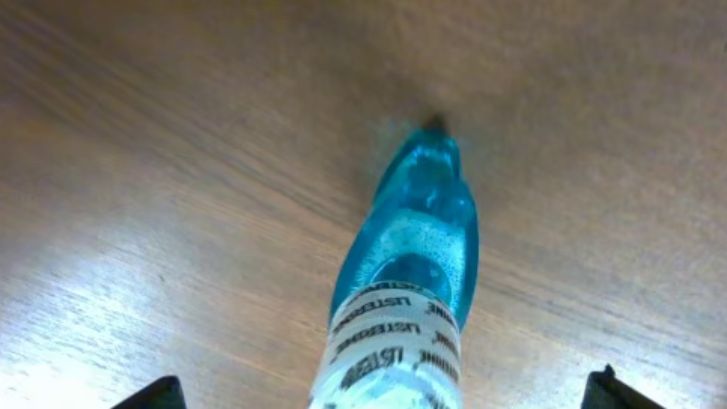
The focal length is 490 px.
> What's the range from the camera to the spot at pixel <423, 121> (metres)? Answer in a sentence.
It's 0.249 meters away.
> Estimate the camera's range to the spot at pixel <178, 218>. Report lengths in metres. Answer in a sentence.
Its depth is about 0.282 meters.
> When you look at this picture and think about how far things are from the camera, which would you say is nearer, the spot at pixel <139, 99> or the spot at pixel <127, 349>? Tell me briefly.
The spot at pixel <139, 99>, it seems.
> How far from the spot at pixel <173, 239> is the spot at pixel <139, 99> (metres)? Tell me briefly.
0.079 meters
